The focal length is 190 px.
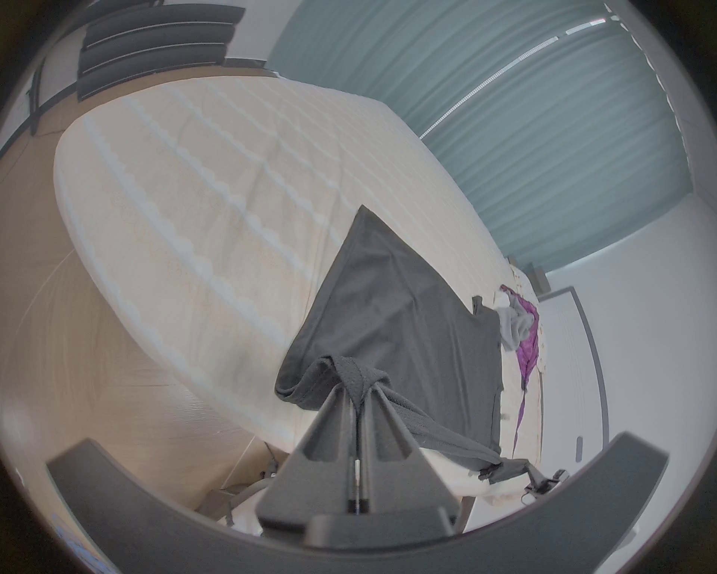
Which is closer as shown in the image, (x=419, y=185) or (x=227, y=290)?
(x=227, y=290)

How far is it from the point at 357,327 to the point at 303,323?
0.06m

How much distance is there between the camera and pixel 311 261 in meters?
0.22

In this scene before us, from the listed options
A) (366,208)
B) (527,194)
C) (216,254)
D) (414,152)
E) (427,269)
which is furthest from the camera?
(527,194)

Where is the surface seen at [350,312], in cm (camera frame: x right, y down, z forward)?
(-0.7, 3.0, 22.2)

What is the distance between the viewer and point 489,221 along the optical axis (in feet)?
4.73

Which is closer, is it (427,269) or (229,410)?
(229,410)

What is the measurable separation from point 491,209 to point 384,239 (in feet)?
5.28

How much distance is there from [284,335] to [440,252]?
42.0 centimetres

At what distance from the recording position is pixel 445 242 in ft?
1.67

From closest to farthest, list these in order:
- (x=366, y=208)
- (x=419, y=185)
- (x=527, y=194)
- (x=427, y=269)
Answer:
1. (x=366, y=208)
2. (x=427, y=269)
3. (x=419, y=185)
4. (x=527, y=194)

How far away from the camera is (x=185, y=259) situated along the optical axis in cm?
13.9

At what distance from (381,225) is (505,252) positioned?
1.86 meters

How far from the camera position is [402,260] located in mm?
320

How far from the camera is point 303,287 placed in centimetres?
20.6

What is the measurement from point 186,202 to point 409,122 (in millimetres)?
1635

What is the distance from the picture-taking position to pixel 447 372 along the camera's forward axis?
30.7cm

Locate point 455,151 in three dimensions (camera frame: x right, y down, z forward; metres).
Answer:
(0.741, -1.028, 1.193)

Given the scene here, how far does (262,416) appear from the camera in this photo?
143 mm

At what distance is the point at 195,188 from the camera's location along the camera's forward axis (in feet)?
0.52

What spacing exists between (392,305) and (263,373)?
182mm

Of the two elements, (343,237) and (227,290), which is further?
(343,237)

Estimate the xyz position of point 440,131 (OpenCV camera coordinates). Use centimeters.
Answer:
(61.9, -114.8, 113.3)
